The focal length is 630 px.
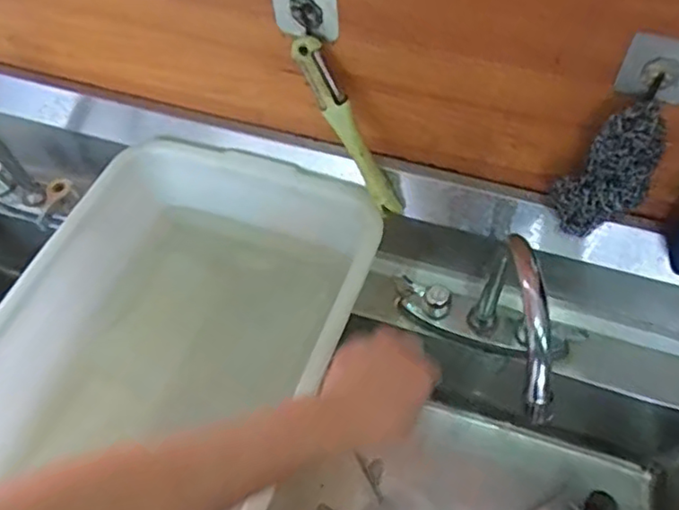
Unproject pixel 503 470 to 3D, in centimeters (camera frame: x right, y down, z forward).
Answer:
(20.4, 26.7, 77.5)

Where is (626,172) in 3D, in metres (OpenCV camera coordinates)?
(0.235, -0.067, 0.508)

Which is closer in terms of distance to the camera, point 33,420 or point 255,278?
point 33,420

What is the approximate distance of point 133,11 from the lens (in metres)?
0.653

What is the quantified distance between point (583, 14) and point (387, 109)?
7.61 inches

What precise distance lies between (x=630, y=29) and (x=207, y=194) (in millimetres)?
434

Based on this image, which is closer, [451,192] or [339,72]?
[339,72]

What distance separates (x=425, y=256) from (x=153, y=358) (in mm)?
321

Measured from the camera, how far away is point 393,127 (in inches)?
24.31

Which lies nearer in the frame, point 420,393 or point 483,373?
point 420,393

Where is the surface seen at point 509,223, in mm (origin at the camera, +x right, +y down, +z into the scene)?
(169, -32, 622)

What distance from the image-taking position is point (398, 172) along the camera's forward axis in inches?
25.19

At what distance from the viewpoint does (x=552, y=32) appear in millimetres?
509

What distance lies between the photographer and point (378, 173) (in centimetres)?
60.5

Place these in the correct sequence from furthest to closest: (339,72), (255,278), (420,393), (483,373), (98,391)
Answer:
(483,373) > (255,278) > (98,391) > (339,72) > (420,393)

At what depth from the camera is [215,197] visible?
0.691m

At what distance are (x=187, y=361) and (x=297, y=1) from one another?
14.70 inches

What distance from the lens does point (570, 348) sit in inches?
25.53

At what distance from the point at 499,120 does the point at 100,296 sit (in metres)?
0.428

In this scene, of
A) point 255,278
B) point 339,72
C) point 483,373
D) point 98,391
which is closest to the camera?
point 339,72

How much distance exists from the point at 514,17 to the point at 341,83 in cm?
16.0

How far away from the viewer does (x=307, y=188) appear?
0.696 metres

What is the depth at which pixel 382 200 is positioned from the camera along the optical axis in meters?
0.615
